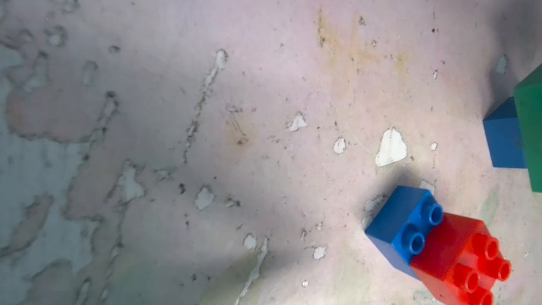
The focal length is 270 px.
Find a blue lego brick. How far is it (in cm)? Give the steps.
Position in the image: (411, 213)
Opposite edges: (377, 215), (426, 236)
Size in pixels = √((426 − 377)² + (236 − 215)²) = 53 px
True size ≈ 2.4 cm
Distance from the camera = focal length × true size ÷ size in pixels = 270 × 2.4 ÷ 53 = 12.2 cm
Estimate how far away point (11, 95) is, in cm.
7.6
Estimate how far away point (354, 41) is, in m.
0.119
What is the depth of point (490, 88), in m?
0.162
